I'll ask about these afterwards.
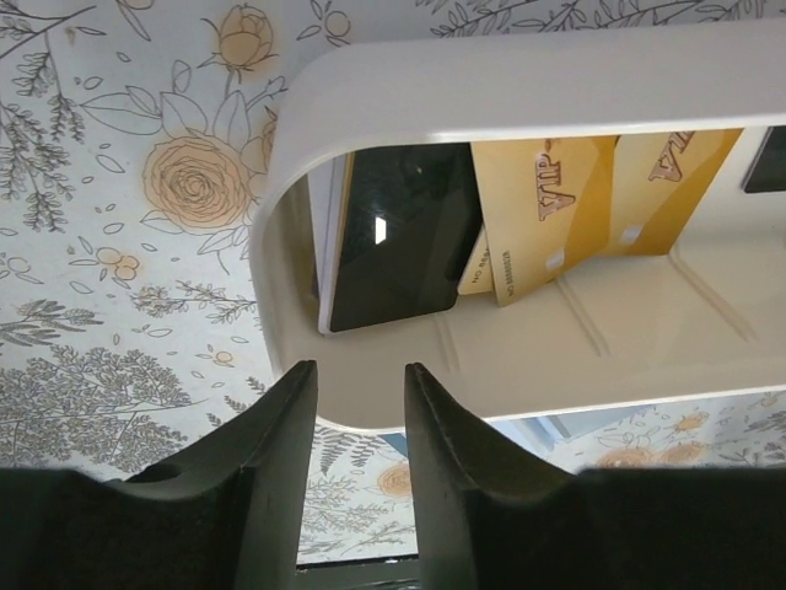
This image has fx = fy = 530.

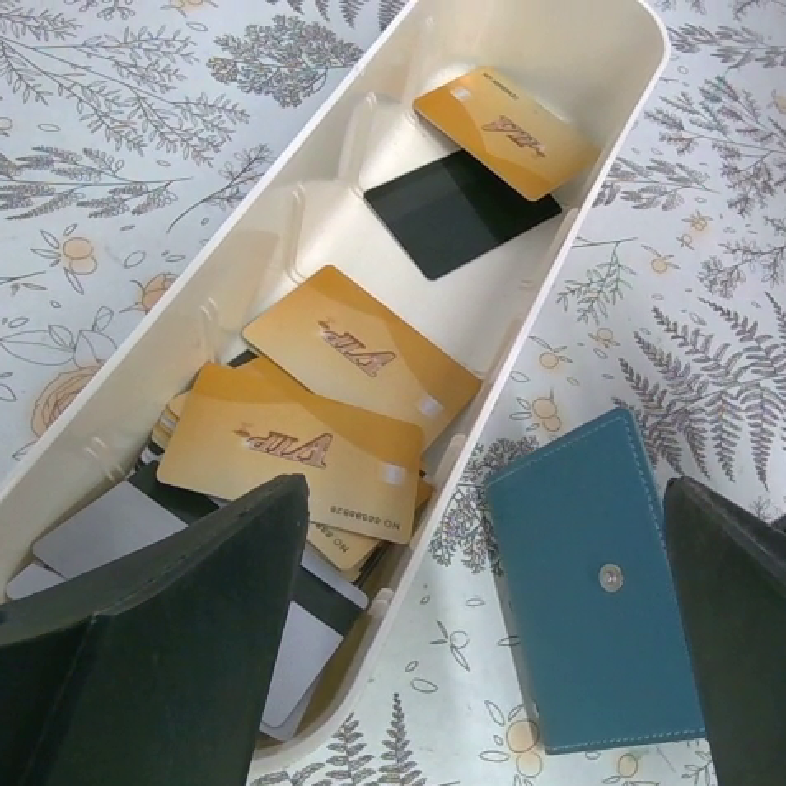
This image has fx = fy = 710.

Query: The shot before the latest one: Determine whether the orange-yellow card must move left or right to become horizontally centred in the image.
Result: Left
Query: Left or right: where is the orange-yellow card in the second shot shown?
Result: Right
